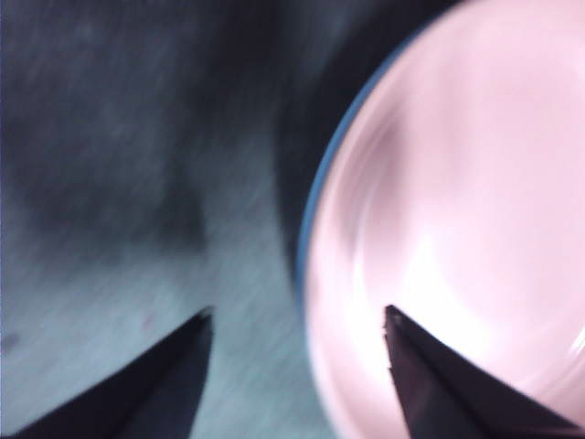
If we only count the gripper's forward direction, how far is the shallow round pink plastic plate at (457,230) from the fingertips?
5 centimetres

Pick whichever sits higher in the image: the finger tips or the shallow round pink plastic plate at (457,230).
the shallow round pink plastic plate at (457,230)

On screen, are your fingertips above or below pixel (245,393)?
above

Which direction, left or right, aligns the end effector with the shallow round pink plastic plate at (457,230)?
right

